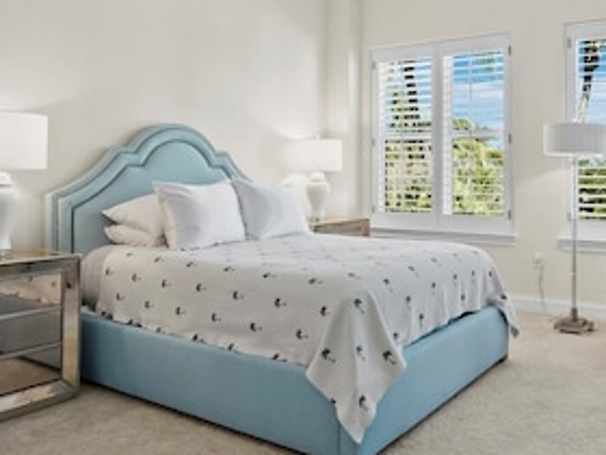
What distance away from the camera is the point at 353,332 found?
2.57 meters

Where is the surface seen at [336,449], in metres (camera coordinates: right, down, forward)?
(0.15, 0.84, 2.60)

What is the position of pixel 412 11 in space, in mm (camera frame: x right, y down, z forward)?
(967, -1888, 5439)

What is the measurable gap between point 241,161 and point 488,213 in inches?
79.2

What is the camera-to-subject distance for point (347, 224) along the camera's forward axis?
5120mm

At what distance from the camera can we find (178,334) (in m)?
3.23

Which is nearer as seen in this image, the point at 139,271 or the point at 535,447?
the point at 535,447

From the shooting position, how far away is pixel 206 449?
9.33ft

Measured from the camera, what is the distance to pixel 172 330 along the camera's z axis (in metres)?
3.27

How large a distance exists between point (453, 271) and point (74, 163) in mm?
2294

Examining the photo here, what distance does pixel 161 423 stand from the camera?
3.14 metres

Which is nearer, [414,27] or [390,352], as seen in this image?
[390,352]

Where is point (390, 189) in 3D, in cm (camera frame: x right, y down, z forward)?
(81, -35, 579)

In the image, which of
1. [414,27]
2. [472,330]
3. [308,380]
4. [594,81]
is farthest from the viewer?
[414,27]

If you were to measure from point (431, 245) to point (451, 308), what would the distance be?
484 mm

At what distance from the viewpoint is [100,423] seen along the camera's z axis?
318cm

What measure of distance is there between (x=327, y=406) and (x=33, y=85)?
2459 millimetres

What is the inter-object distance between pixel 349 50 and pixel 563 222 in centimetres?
241

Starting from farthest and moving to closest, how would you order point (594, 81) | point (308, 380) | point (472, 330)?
point (594, 81) > point (472, 330) > point (308, 380)

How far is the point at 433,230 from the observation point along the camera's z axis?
551 cm

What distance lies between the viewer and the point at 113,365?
350 cm

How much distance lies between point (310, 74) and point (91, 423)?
3.50 m

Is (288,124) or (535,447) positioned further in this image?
(288,124)
